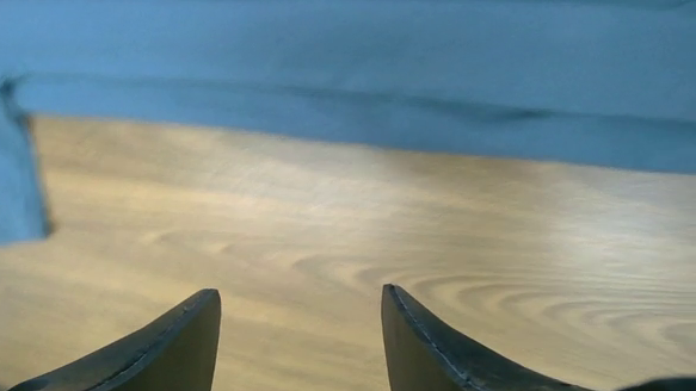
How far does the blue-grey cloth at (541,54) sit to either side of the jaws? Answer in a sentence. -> In the left-right direction, the blue-grey cloth is displaced from the claw by 9 cm right.
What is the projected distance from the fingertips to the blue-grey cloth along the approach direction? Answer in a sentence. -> Looking down the gripper's axis, the fingertips are behind the blue-grey cloth by 9 cm.
